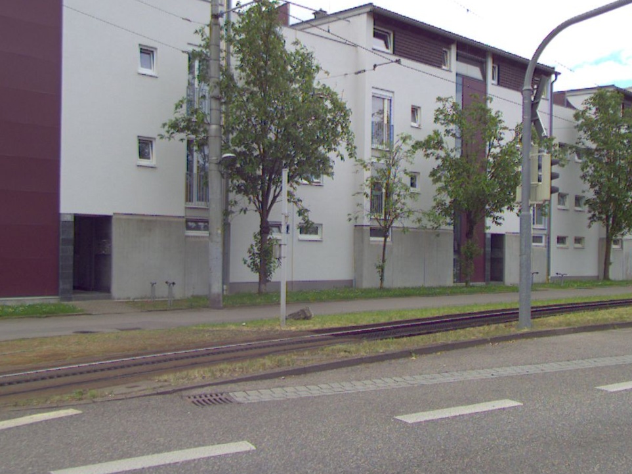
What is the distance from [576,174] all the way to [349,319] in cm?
2854

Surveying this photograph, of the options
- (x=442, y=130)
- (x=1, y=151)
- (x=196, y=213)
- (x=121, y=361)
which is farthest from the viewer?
(x=442, y=130)

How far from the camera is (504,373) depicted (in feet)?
26.3

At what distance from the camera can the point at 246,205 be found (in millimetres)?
23125

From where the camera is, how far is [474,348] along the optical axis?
31.9 ft

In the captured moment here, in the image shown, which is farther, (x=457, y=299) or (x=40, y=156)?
(x=457, y=299)

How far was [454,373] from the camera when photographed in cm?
812

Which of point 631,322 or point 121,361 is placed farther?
point 631,322

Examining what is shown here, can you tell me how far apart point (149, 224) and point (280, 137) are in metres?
4.84

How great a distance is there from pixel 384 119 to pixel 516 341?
17859mm

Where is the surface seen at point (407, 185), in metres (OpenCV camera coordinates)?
(3.94, -2.14, 28.00)

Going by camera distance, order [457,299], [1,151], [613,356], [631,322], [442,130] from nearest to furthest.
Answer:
[613,356], [631,322], [1,151], [457,299], [442,130]

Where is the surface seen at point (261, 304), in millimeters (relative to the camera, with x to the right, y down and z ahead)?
(-1538, 1838, 18121)

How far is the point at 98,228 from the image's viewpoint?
19883mm

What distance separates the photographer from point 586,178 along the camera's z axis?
1367 inches

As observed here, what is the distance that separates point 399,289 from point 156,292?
8713 millimetres

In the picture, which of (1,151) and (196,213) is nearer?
(1,151)

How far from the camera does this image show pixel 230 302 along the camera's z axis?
18.6m

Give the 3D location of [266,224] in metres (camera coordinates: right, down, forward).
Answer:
(-1.64, -0.38, 20.87)

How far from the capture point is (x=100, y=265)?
19381 mm

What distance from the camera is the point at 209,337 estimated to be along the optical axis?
424 inches

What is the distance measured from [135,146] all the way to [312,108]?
6138 millimetres

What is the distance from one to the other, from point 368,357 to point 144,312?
888cm
